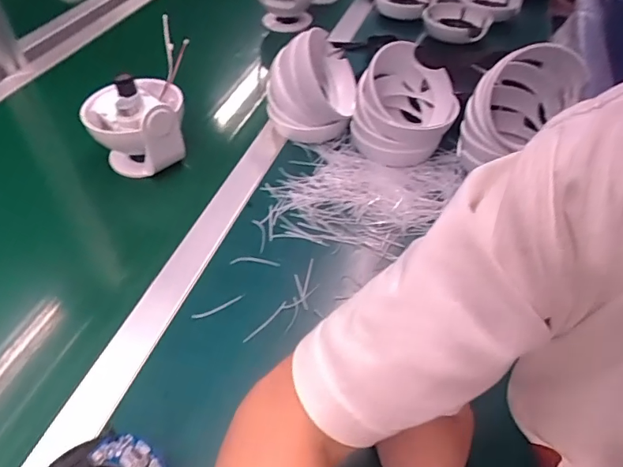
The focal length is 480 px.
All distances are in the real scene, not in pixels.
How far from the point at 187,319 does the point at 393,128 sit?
1.075 ft

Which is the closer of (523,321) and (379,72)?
(523,321)

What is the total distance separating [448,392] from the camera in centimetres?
22.9

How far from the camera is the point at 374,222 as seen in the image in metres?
0.549

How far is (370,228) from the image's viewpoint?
1.784ft

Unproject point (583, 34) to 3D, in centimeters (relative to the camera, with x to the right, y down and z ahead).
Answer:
(39.1, -28.7, 69.5)

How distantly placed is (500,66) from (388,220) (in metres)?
0.213

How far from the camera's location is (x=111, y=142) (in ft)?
1.858

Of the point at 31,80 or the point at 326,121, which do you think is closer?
the point at 326,121

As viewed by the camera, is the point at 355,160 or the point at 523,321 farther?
the point at 355,160

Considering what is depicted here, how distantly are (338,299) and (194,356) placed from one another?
146 millimetres

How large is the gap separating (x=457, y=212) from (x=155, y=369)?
0.296 meters

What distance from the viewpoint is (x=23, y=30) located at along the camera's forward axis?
1.457m

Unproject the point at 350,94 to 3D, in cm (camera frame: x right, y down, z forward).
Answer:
(5.6, -20.1, 69.5)

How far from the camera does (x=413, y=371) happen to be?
8.77 inches

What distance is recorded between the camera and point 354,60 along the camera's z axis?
86.8cm

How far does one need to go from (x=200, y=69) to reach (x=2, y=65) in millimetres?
375

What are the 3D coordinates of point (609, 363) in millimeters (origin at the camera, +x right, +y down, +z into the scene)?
(140, 61, 227)

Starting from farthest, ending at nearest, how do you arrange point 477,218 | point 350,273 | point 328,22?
point 328,22 > point 350,273 > point 477,218

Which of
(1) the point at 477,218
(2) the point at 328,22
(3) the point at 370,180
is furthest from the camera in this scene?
(2) the point at 328,22

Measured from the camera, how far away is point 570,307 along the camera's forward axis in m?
0.216

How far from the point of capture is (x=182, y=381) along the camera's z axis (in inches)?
15.97

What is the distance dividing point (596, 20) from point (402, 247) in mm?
492
